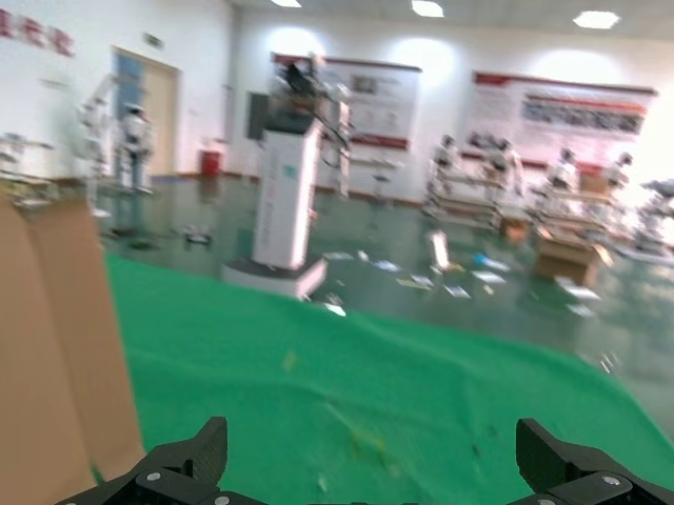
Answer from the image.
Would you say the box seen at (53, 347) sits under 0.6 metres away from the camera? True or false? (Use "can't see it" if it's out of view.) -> True
